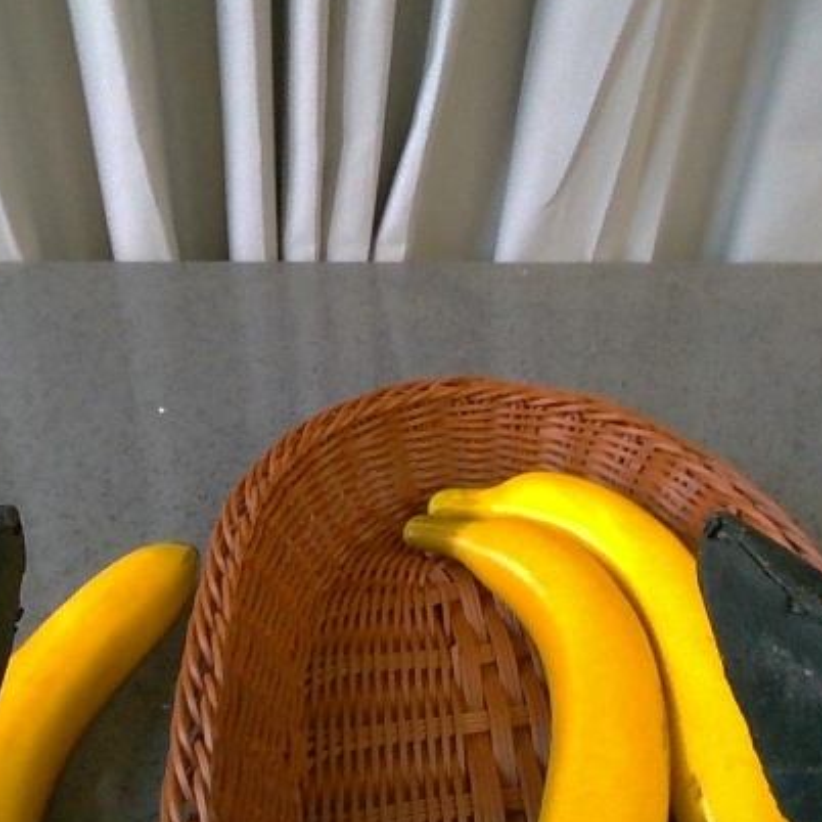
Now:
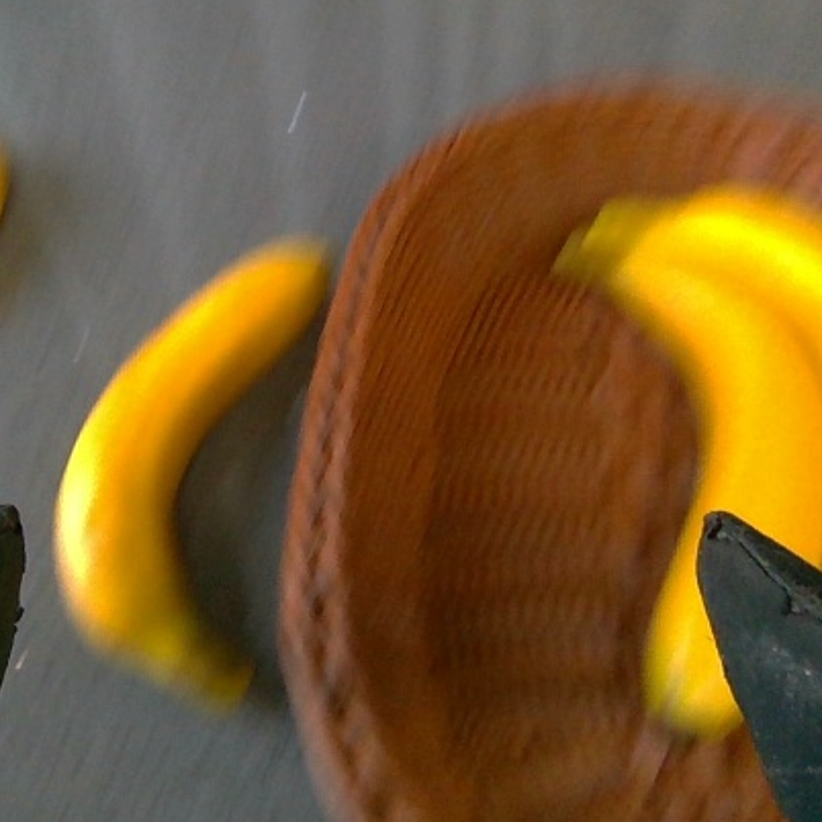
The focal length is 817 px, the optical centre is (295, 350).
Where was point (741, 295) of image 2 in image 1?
[562, 557]
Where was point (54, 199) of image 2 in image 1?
out of view
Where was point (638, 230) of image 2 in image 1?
[472, 501]
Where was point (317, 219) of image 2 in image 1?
[185, 505]
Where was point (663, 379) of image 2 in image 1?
[511, 643]
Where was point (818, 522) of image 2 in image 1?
[659, 775]
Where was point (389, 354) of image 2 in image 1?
[256, 639]
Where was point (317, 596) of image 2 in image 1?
out of view
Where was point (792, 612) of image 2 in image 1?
on the gripper
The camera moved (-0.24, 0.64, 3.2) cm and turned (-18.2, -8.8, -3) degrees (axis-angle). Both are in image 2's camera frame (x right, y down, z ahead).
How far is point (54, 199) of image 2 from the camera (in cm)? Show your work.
In image 1: out of view, so can't triangulate
Depth ≈ 44.3 cm
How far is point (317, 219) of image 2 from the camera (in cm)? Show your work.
In image 1: (185, 505)
Lens distortion: small
Without the rotation = (185, 505) rotated by (18.2, 8.8, 3) degrees = (312, 240)
Disparity in y = 240 - 219 = 21 px
Pixels from centre = 240 - 350 = -110 px
Depth = (focal length · move down - pixels from centre · move ahead) / disparity = (817 · 0.64 - (-110) · 3.2) / 21 = (522.88 - (-352)) / 21 = 874.88 / 21 = 41.7 cm
